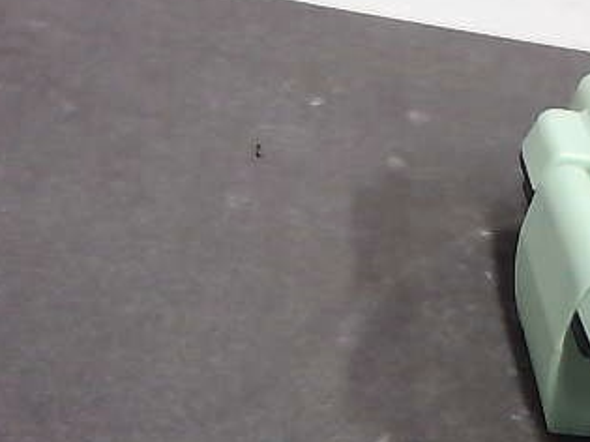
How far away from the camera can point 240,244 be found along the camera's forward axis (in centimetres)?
37.9

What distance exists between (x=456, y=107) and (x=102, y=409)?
343 millimetres

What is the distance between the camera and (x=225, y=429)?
11.04 inches

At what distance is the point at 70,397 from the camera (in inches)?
11.26

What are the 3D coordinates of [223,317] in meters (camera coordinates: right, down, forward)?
(-0.027, 0.038, 0.333)

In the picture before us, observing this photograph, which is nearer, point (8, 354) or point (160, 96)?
point (8, 354)

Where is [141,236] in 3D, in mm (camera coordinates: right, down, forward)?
(-65, 7, 376)

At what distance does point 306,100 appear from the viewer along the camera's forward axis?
531 mm

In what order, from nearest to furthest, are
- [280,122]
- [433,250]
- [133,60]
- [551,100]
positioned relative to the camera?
[433,250], [280,122], [133,60], [551,100]

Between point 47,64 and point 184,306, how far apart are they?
0.242m

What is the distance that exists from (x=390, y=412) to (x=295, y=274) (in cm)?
8.9

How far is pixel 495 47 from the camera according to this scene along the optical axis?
2.202 ft

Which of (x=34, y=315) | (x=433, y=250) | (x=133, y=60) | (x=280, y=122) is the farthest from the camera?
(x=133, y=60)

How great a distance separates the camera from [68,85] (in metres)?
0.500

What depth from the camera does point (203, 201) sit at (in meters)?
0.408

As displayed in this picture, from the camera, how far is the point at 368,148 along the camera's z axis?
0.481m

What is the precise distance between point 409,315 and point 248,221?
93 mm

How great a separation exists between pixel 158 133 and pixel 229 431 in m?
0.221

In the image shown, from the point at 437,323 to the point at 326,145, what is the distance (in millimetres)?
163

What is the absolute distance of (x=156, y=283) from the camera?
34.6cm

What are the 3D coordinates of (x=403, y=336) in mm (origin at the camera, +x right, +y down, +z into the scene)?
(43, 46, 335)

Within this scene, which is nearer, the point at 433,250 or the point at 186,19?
the point at 433,250

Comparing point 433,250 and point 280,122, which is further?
point 280,122
